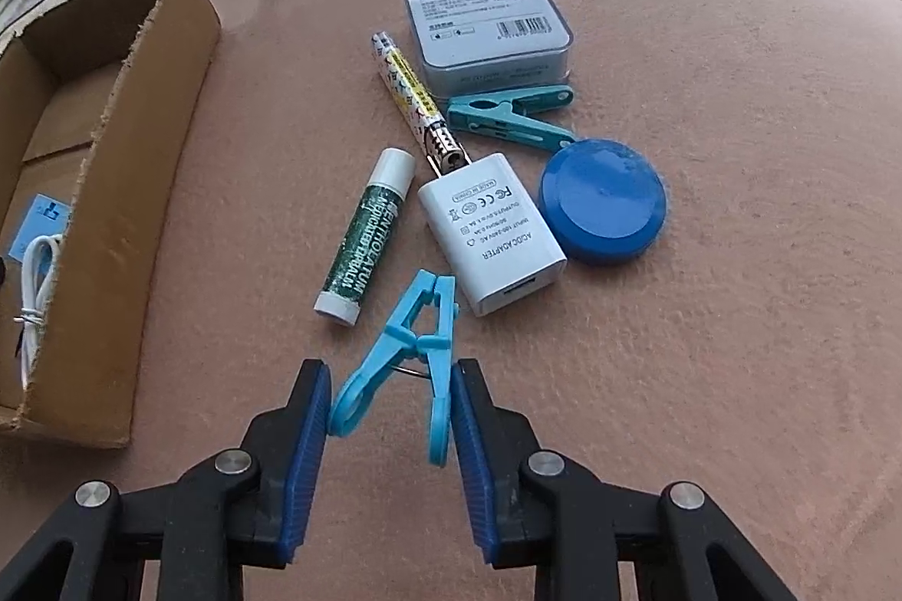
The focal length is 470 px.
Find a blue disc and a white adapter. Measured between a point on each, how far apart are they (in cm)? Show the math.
Blue disc: pixel (600, 194), depth ≈ 15.9 cm
White adapter: pixel (502, 253), depth ≈ 14.9 cm
Offset across the image ≈ 4.6 cm
Depth offset = 15.9 − 14.9 = 1.0 cm
Straight-line distance = √(offset across the image² + depth offset²) = √(4.6² + 1.0²) = 4.7 cm
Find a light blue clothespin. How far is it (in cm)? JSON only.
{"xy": [400, 343], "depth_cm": 11.8}
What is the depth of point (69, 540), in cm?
5.2
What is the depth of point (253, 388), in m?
0.169
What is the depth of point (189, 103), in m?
0.228
